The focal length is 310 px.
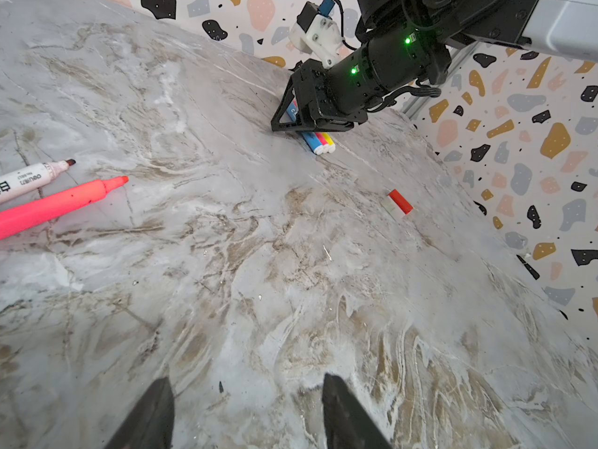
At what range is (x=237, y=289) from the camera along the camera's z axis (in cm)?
26.2

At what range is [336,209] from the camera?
0.419 metres

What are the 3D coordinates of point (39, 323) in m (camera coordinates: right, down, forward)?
(-0.154, 0.055, 0.168)

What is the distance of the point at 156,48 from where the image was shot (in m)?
0.403

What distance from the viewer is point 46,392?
15.4cm

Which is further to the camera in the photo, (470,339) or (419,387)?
(470,339)

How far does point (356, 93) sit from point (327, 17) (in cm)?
11.2

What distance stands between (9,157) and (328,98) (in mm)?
317

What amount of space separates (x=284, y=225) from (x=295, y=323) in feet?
0.337

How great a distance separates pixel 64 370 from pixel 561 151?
0.843 meters

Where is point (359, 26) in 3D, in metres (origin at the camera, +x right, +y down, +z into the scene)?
(0.062, -0.200, 0.354)

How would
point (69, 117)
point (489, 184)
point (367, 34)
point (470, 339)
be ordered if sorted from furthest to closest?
1. point (489, 184)
2. point (470, 339)
3. point (367, 34)
4. point (69, 117)

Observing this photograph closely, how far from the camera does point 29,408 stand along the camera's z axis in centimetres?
14.7

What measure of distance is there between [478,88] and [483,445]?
0.717 meters

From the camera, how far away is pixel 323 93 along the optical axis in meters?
0.375

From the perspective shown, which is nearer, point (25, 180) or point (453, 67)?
point (25, 180)

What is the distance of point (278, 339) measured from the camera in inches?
10.21

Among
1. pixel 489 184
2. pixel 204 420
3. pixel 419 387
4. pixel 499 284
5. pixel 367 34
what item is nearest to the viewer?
pixel 204 420

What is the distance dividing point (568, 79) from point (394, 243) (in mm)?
530

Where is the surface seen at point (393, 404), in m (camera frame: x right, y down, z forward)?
(0.078, 0.144, 0.290)

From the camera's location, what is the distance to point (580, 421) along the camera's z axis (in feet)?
1.468

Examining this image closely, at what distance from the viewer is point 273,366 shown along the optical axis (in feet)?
0.797

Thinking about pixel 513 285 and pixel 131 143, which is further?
pixel 513 285
